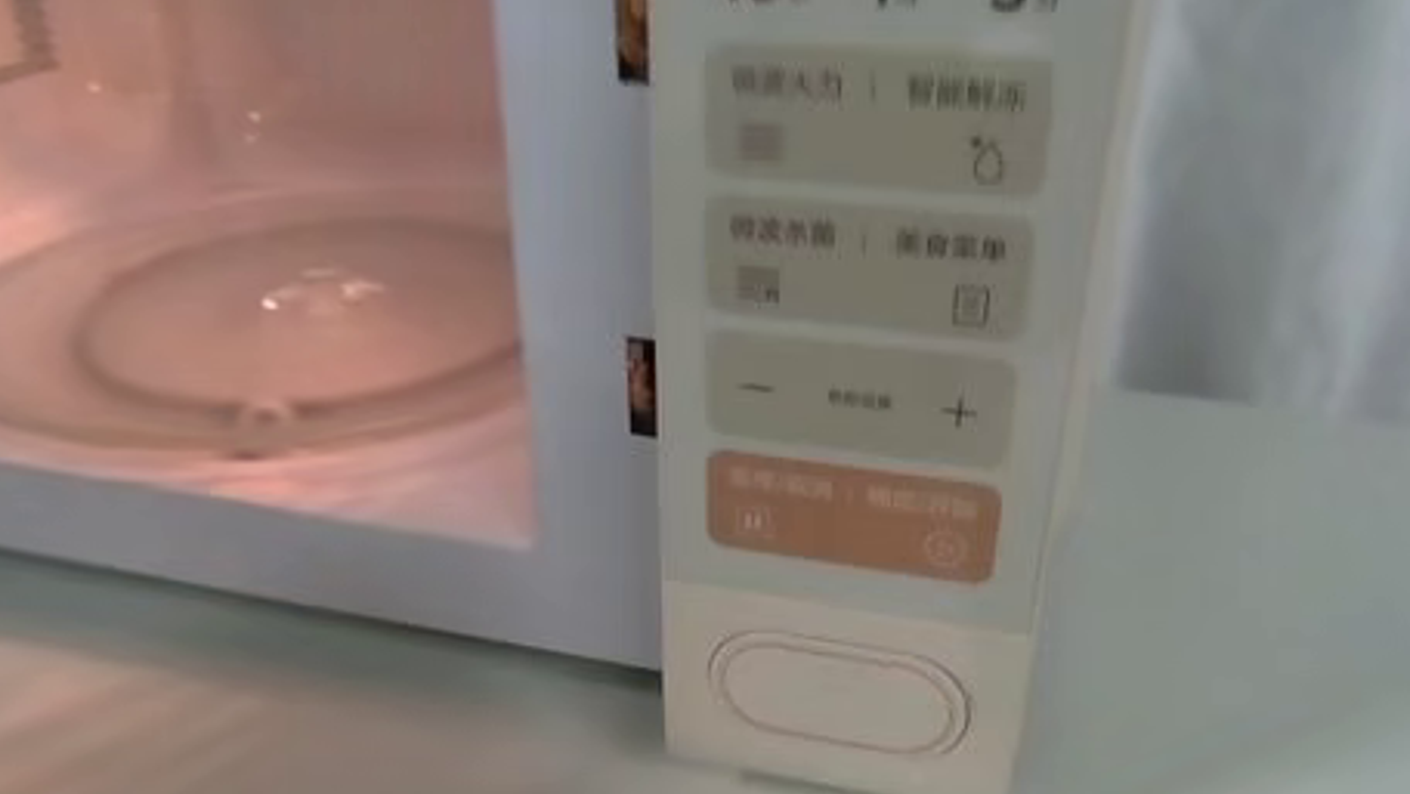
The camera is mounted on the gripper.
(1) Longest side of the oval button — how long? Give it in cm. A rough figure will do.
Solution: 6 centimetres
(2) At what distance from the camera does the oval button appear? Give it in cm. A rough figure will do.
Solution: 27 centimetres
